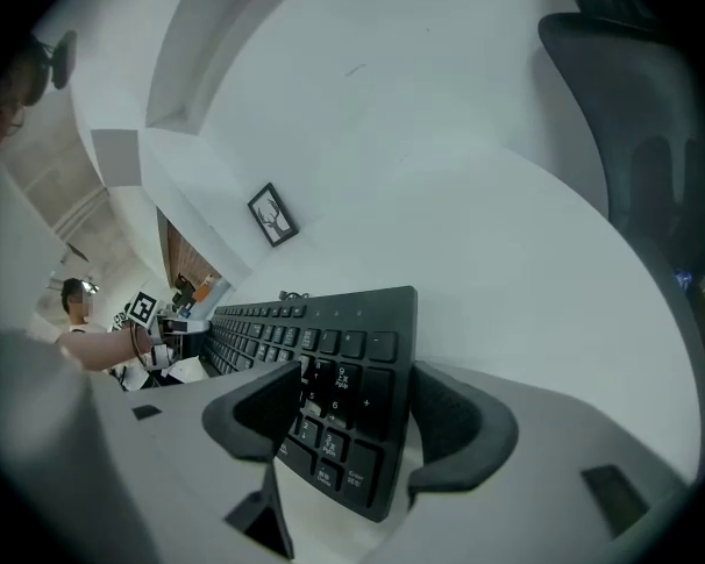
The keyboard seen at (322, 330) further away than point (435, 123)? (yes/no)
no
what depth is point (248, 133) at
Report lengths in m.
0.392
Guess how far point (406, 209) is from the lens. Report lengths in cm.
27.7
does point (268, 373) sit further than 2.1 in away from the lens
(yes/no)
yes
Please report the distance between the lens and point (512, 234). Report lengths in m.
0.135
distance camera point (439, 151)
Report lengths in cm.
30.8
